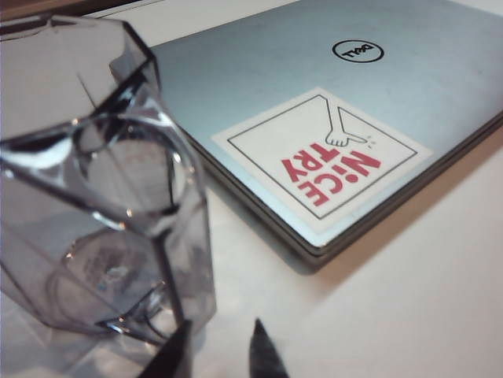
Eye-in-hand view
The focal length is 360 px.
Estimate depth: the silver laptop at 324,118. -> ~22.2 cm
